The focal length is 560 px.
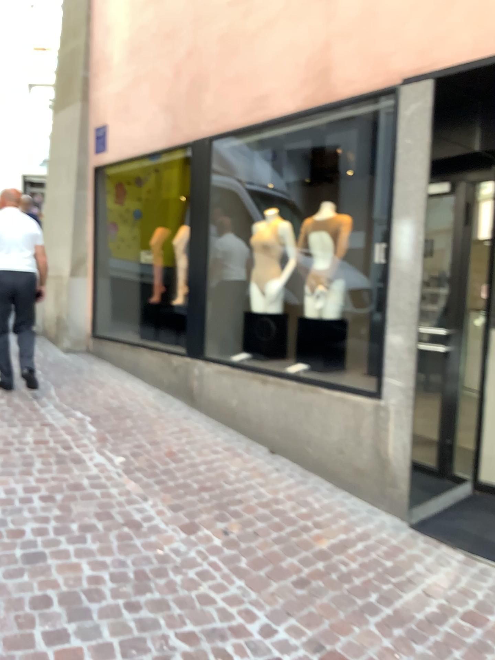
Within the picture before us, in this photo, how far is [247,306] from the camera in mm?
4812

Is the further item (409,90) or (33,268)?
(33,268)

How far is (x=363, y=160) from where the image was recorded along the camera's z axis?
4.33 metres

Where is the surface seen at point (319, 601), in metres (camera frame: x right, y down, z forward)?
(0.31, 1.19, 2.44)

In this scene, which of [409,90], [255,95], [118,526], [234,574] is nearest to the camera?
[234,574]

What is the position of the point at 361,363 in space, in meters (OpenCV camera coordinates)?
(0.90, 0.28, 4.46)

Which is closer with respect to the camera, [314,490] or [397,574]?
[397,574]

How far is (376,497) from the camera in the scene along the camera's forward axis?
334cm

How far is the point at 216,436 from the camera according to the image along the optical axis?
4.19 meters

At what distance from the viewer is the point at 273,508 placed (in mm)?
3189

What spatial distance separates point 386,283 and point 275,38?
6.39 ft

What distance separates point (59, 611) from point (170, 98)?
164 inches

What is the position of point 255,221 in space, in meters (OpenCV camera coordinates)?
(0.06, -0.89, 4.66)

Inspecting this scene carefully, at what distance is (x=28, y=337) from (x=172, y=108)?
2.33m

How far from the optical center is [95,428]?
160 inches

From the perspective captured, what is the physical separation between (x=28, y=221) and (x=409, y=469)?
354cm

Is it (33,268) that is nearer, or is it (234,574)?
(234,574)

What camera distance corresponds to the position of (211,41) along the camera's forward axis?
444 centimetres

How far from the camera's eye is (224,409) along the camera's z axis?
4.43 m

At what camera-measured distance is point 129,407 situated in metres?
4.58

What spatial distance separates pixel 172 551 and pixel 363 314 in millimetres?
2421

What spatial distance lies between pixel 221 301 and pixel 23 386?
1804 millimetres

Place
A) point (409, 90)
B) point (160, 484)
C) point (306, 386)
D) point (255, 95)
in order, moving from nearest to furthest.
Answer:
point (409, 90) < point (160, 484) < point (306, 386) < point (255, 95)
